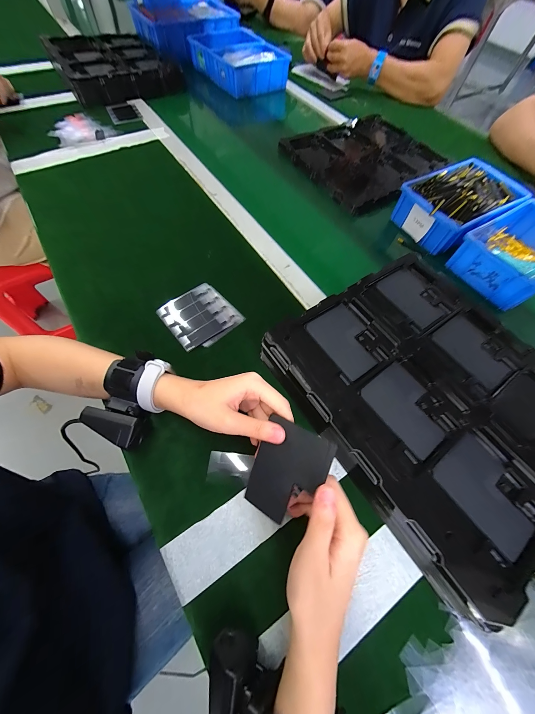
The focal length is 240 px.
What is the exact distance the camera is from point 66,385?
10.66 inches

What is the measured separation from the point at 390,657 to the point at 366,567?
62 millimetres

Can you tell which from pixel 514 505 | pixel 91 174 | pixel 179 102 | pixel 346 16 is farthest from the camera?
pixel 346 16

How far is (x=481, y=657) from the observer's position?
8.42 inches

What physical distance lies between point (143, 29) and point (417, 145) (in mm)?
868

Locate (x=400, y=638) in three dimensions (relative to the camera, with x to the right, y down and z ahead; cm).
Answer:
(12.0, 25.5, 21.9)

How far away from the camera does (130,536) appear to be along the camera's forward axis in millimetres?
401

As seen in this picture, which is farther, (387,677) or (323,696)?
(387,677)

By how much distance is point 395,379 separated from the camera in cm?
28.0

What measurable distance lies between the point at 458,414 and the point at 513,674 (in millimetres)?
221

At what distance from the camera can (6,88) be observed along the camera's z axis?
0.565 meters

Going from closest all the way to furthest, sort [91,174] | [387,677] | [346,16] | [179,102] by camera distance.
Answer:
[387,677], [91,174], [179,102], [346,16]

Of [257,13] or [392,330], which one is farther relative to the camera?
[257,13]

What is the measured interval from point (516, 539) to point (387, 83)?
3.914 feet

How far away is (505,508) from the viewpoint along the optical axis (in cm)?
22.9

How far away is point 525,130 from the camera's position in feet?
1.912

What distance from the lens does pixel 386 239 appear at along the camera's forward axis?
0.528 metres

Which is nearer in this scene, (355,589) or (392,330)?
(355,589)

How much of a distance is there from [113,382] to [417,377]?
33.8 centimetres

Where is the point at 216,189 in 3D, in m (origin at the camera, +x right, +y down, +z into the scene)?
(-0.101, -0.333, 0.480)

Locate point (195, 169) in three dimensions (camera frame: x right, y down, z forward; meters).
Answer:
(-0.149, -0.390, 0.502)

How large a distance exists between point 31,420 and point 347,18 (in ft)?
6.740

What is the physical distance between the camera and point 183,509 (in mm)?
252
